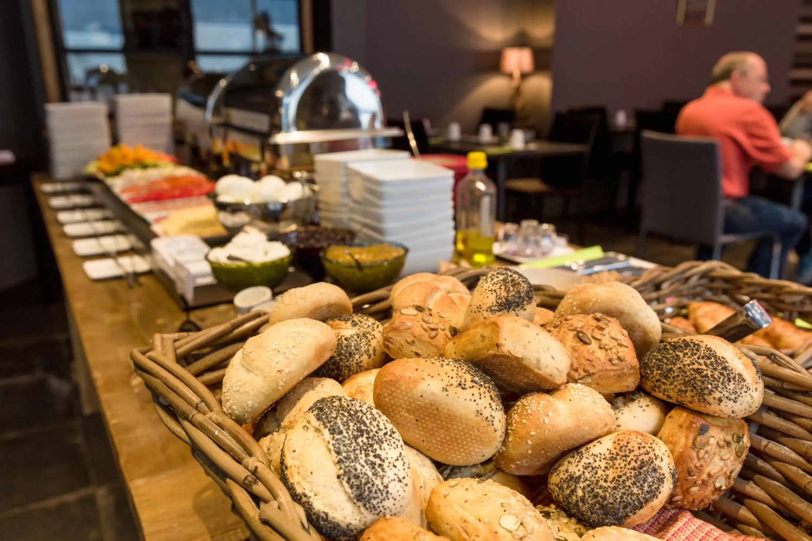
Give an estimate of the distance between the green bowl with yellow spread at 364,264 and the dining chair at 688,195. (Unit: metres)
About 2.005 m.

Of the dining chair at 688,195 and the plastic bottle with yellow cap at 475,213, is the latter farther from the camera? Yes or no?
No.

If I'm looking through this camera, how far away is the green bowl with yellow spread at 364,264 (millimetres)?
About 1739 mm.

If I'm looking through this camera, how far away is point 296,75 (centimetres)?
About 250.5 cm.

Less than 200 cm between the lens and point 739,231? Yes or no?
No.

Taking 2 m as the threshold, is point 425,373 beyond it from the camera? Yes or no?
No.

